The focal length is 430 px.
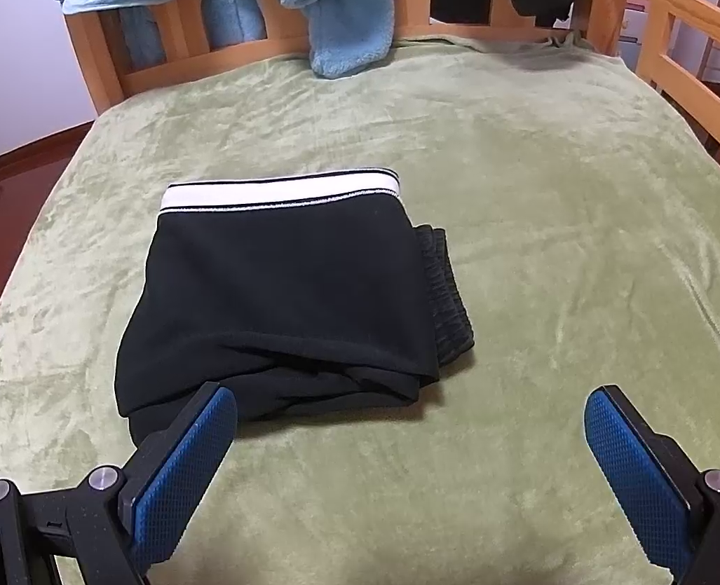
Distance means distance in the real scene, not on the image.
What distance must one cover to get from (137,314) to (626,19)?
5.333ft

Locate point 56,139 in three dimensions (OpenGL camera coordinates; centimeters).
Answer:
(-153.2, 70.7, -165.5)

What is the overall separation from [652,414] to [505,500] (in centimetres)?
16.6

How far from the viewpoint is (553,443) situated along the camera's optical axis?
336mm

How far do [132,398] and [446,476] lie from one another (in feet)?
0.944

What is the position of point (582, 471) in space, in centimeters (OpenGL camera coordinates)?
(18.6, -15.9, -31.5)

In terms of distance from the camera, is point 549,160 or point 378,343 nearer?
point 378,343

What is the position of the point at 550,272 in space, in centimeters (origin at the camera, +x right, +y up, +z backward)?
(21.1, 2.0, -44.7)

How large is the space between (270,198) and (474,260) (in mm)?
236

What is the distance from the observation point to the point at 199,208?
46.5cm

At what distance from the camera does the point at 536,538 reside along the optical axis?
289mm

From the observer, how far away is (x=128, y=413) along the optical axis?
35.5 centimetres

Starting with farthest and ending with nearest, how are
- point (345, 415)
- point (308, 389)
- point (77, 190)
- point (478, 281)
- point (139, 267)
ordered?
point (77, 190) → point (139, 267) → point (478, 281) → point (345, 415) → point (308, 389)

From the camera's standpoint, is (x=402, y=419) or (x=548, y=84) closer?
(x=402, y=419)

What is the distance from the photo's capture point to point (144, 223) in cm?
58.0

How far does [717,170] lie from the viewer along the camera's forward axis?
489 mm

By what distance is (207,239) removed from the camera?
1.446ft

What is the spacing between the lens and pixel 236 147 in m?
0.675

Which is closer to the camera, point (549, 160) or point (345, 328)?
point (345, 328)

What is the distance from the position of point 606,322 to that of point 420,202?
27.5 centimetres

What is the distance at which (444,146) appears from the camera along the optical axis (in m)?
0.616

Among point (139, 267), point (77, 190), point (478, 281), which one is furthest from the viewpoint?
point (77, 190)

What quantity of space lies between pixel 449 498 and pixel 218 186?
0.408 meters
